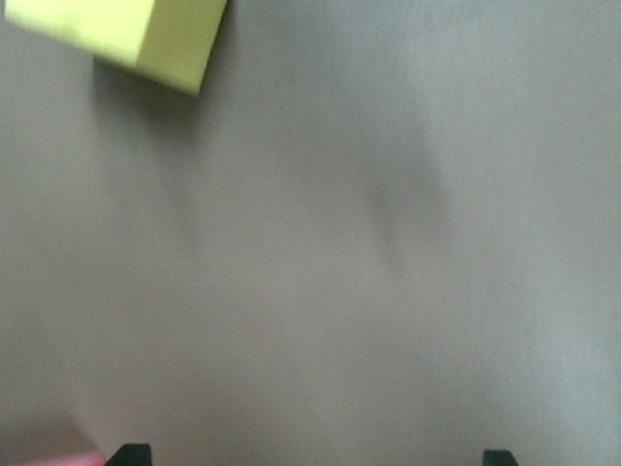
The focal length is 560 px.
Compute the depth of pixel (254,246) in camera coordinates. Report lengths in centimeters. 28.5 cm
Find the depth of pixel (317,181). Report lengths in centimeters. 27.6 cm
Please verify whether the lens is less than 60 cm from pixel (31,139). Yes
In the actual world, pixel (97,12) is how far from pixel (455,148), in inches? 6.3 in
